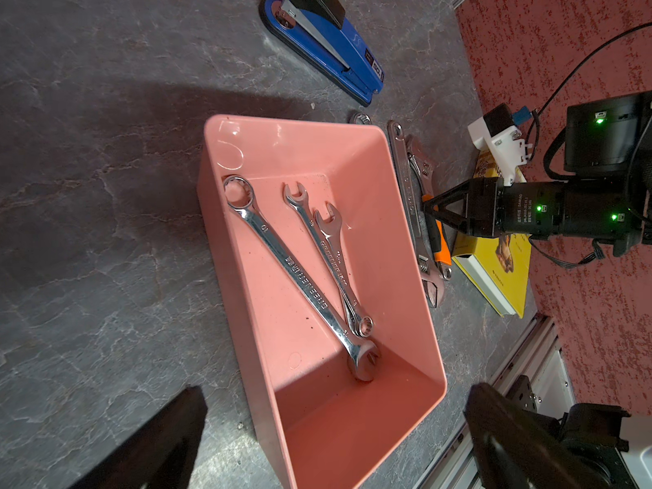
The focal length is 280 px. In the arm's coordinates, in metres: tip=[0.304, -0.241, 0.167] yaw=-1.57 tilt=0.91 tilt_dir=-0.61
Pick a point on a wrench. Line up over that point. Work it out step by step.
Wrench: pixel (362, 349)
Where the gripper would land: (258, 364)
Error right in the image ≈ 0.136 m
Error up in the image ≈ -0.008 m, ignoring height (the point only appears above the landing spot because of the viewpoint)
Image right, in the arm's axes = (cos(yaw), sin(yaw)) = (cos(-1.57), sin(-1.57)) = (0.001, -1.000)
Image up, in the arm's axes = (-sin(yaw), cos(yaw)) = (1.000, 0.001)
Move = error right × image right + error up × image up = 0.136 × (0.001, -1.000) + (-0.008) × (1.000, 0.001) = (-0.008, -0.136) m
New position = tip + move = (0.304, -0.241) + (-0.008, -0.136) = (0.296, -0.377) m
Length of the move = √((-0.008)² + (-0.136)²) = 0.136 m
Lined up before the move (within 0.02 m)? 0.136 ≥ 0.02, so no
